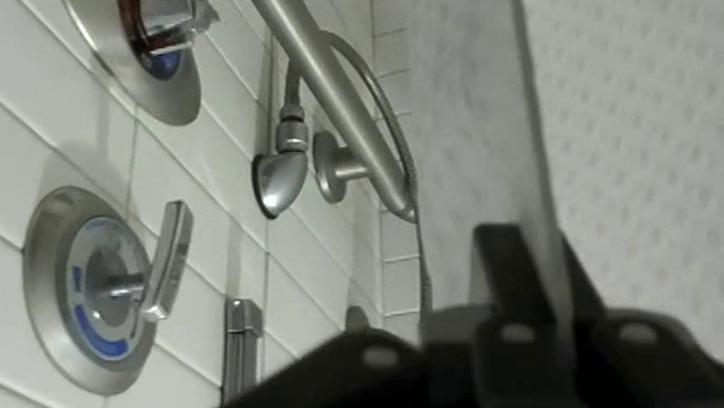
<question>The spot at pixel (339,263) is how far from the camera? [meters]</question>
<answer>1.021m</answer>
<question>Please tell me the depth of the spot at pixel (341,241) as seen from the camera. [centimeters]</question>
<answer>103.6cm</answer>
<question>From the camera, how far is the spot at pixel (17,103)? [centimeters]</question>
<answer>53.3cm</answer>
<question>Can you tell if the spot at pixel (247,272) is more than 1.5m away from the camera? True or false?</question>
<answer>false</answer>
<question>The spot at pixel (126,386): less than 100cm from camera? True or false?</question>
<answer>true</answer>
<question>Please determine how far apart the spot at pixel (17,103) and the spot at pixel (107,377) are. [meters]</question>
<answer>0.166m</answer>
